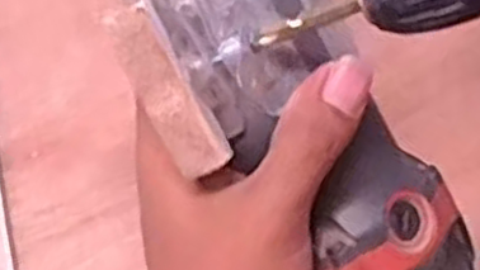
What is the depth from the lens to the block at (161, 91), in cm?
31.4
